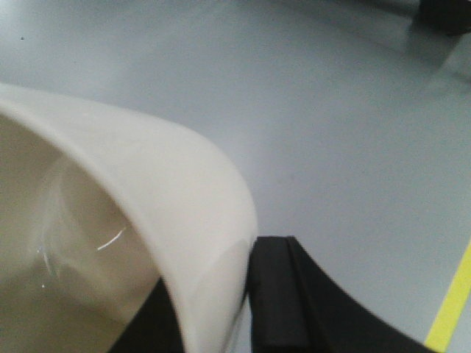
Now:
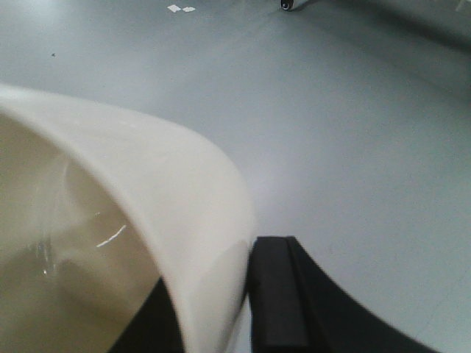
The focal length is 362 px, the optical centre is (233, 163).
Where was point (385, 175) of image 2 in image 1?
[335, 117]
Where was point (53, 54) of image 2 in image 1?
[22, 38]
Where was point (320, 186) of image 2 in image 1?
[281, 130]
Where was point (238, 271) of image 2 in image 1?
moved
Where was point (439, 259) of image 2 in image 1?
[384, 177]
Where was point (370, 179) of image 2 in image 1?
[323, 120]
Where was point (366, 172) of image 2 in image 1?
[319, 116]
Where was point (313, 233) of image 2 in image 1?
[279, 166]
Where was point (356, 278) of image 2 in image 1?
[317, 197]
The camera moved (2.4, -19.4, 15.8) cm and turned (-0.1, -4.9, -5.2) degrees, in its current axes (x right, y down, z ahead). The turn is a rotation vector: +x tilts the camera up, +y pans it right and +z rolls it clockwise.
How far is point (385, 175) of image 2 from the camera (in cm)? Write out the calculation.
In image 1: (335, 117)
Lens distortion: small
With the camera's turn undone = (335, 117) rotated by (0.1, 4.9, 5.2) degrees = (373, 126)
Parallax in y = 126 - 175 = -49 px
Pixels from centre = 126 - 163 = -37 px
Depth = (focal length * move down - pixels from centre * move ahead) / parallax = (362 * (-19.4) - (-37) * 15.8) / (-49) = (-7022.8 - (-584.6)) / (-49) = -6438.2 / (-49) = 131.4 cm
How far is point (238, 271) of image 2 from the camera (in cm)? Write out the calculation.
In image 1: it moved, so can't triangulate
Depth by eye ~ 10.3 cm
